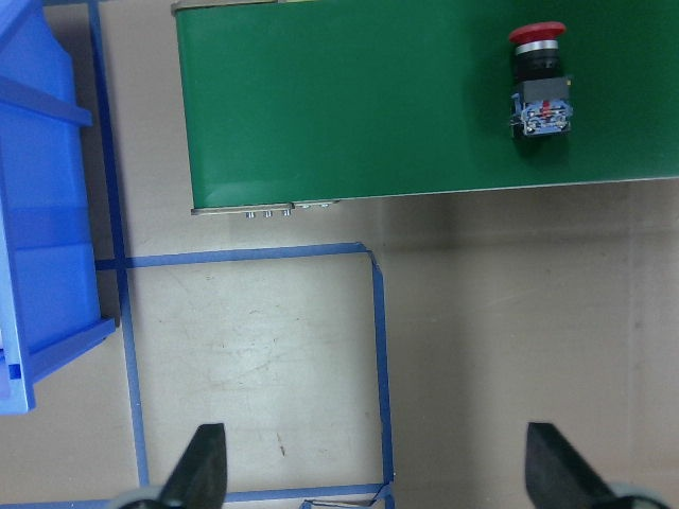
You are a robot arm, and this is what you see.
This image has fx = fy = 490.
Guess how far the point at (303, 291) is from the lens.
Answer:
Close to 46.5 cm.
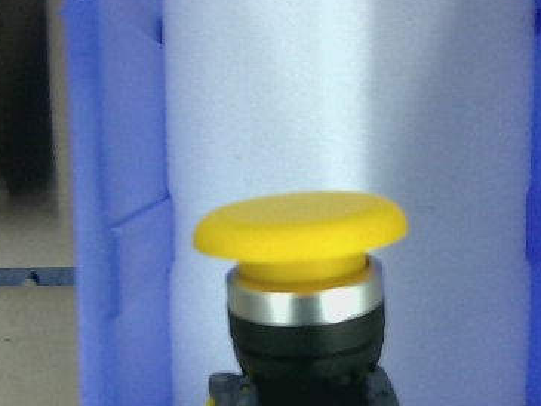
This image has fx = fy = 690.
Guess how far the point at (494, 97) is from the lens.
Answer:
Close to 32.4 cm.
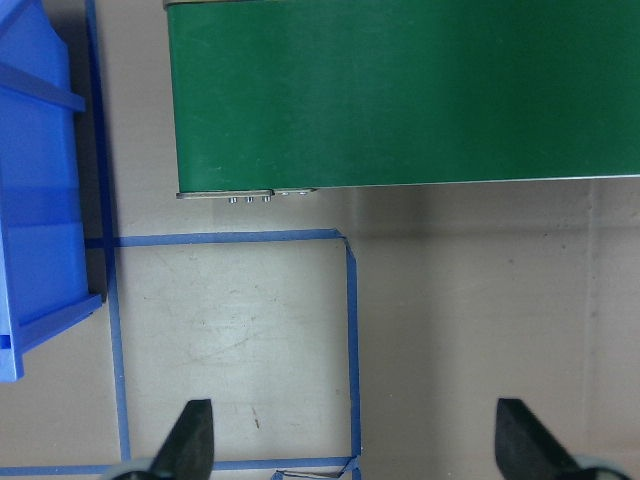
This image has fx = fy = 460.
Guess how far the point at (288, 275) is from the lens.
Answer:
Close to 46.4 cm.
